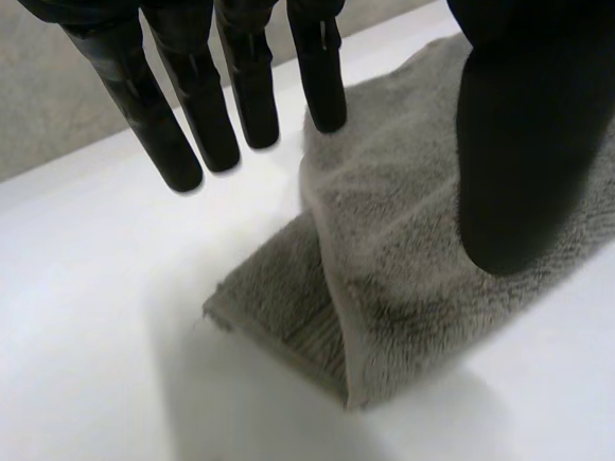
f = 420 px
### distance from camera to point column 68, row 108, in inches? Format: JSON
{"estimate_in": 23.5}

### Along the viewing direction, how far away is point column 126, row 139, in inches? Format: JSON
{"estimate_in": 22.9}

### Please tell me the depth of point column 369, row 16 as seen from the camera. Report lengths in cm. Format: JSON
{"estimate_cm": 74.6}

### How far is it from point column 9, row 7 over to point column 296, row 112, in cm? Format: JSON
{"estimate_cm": 37.9}

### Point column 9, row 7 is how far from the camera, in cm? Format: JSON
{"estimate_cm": 52.8}

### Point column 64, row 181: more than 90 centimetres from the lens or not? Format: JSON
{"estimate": false}

